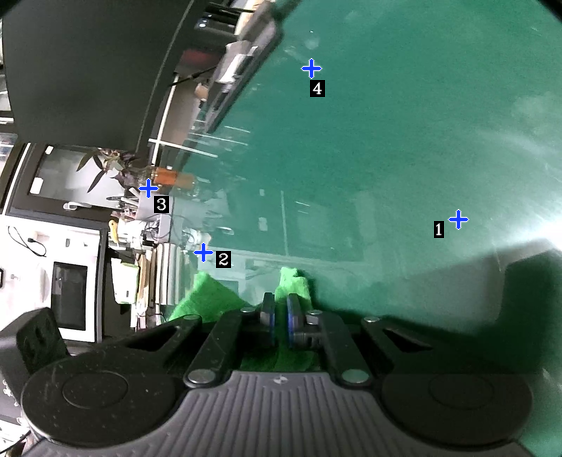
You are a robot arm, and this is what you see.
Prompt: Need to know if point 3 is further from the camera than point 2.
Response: Yep

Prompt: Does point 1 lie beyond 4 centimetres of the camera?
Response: Yep

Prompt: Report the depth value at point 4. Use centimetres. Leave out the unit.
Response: 18.5

